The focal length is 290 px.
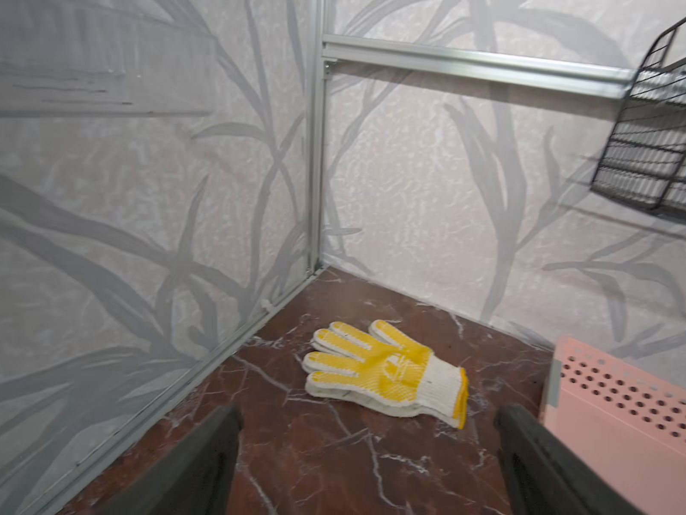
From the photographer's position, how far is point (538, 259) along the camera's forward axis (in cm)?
46.9

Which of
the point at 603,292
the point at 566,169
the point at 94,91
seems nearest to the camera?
the point at 94,91

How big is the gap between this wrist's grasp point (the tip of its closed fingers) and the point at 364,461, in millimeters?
284

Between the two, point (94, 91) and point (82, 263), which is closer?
point (94, 91)

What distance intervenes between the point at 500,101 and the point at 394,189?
21.3 centimetres

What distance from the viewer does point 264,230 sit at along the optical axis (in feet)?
1.753

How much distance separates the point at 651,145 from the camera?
1.039ft

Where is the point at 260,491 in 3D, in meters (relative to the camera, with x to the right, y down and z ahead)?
(-0.081, 0.220, 0.300)

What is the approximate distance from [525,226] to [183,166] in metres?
0.512

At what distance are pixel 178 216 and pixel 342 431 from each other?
0.324 m

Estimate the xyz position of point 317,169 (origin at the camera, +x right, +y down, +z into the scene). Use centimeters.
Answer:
(-4.7, -16.5, 58.2)

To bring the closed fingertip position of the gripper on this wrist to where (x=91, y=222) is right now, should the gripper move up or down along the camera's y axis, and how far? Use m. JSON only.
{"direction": "up", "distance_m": 0.083}

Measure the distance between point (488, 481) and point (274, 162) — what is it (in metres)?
0.517

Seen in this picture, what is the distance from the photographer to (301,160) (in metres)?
0.567

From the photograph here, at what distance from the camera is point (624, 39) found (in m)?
0.329

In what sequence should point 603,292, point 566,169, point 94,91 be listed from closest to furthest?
point 94,91 < point 566,169 < point 603,292

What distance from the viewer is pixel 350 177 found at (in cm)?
57.6

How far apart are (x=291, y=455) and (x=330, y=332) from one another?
171mm

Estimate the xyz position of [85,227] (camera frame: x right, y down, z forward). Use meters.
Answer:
(-0.251, -0.028, 0.307)

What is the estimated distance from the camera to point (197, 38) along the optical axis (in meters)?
0.344

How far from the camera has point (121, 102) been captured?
30.1 centimetres

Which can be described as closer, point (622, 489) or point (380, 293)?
point (622, 489)

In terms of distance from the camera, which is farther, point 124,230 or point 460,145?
point 460,145

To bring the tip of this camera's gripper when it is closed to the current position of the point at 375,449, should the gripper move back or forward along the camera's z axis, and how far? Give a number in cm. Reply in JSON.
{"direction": "forward", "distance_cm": 24.1}

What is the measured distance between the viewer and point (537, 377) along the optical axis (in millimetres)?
432

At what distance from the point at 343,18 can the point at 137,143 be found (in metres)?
0.364

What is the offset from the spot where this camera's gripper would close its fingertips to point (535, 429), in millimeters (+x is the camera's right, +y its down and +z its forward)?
(44, -6, -20)
